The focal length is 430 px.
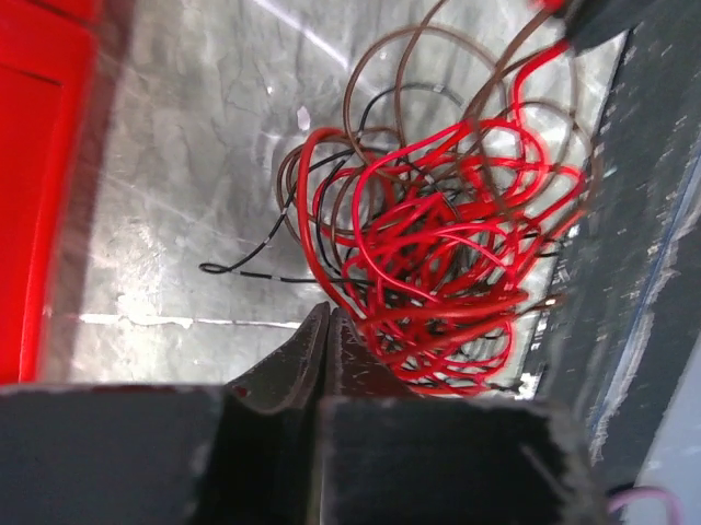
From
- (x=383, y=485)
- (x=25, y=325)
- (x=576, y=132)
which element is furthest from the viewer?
(x=576, y=132)

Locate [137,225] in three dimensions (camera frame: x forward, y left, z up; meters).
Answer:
(0.155, 0.077, 0.014)

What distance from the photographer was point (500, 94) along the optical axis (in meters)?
0.177

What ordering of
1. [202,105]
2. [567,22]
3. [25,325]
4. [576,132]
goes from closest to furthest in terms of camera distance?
[567,22]
[25,325]
[202,105]
[576,132]

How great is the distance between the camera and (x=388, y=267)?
0.174 metres

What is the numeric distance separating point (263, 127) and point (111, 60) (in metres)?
0.052

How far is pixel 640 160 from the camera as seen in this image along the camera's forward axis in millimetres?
206

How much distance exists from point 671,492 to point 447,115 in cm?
31.8

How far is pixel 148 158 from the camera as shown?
0.149 meters

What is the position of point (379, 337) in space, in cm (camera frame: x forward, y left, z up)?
(17.3, -1.2, -2.9)

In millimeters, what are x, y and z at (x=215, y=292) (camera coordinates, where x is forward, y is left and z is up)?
(171, 53, -11)

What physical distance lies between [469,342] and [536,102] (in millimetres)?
114

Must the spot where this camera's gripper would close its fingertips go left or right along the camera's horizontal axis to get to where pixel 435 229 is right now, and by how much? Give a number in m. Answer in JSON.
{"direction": "right", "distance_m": 0.038}

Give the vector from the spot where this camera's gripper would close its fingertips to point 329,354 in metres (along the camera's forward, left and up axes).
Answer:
(-0.049, -0.001, -0.003)

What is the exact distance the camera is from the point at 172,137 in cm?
14.9

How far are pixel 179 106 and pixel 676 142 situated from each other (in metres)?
0.227

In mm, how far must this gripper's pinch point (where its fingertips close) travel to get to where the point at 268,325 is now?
44

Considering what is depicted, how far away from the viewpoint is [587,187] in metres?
0.203

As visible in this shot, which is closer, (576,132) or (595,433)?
(576,132)

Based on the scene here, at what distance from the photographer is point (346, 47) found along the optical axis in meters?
0.155

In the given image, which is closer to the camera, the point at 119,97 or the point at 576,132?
the point at 119,97

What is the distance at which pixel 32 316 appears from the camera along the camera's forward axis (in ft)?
0.406

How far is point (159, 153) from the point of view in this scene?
0.150 metres

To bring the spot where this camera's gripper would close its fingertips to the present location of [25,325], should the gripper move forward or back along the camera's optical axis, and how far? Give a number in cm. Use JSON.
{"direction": "back", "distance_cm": 2.6}

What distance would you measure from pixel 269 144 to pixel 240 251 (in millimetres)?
42

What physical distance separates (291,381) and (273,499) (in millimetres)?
25

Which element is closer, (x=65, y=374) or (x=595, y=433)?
(x=65, y=374)
